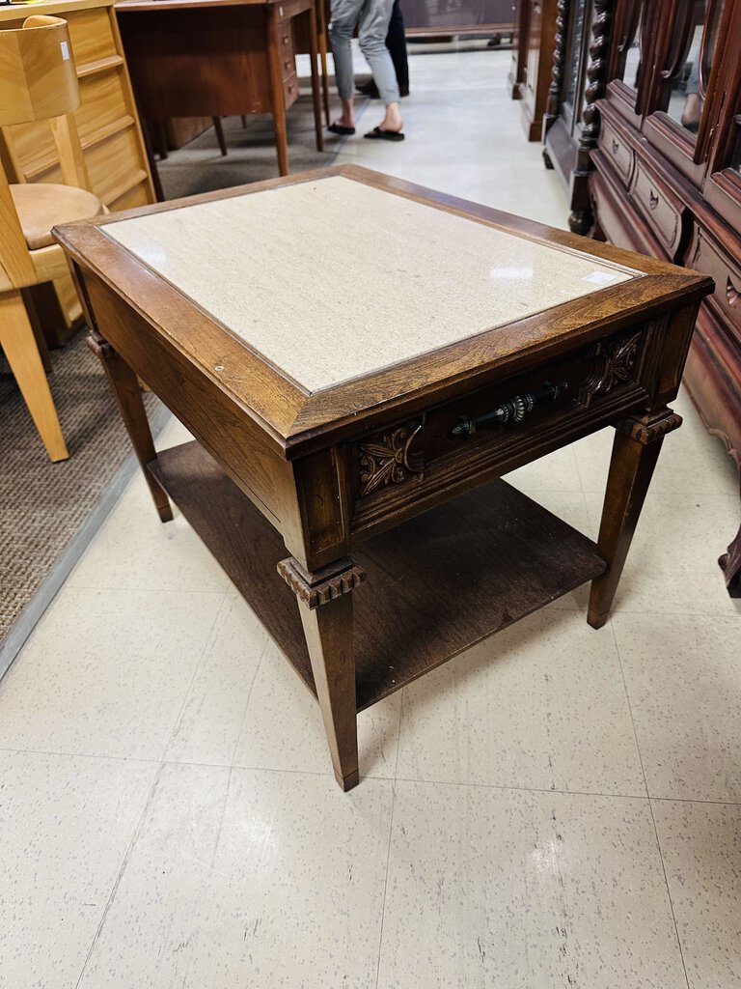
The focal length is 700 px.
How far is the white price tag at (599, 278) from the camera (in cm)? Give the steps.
Opposite edges: (587, 275), (615, 281)
Actual span ≈ 3.3 cm
Apparent span = √((615 - 587)² + (281 - 275)²) = 29 px
Depth = focal length · actual span / apparent span = 700 · 3.3 / 29 = 79.7 cm
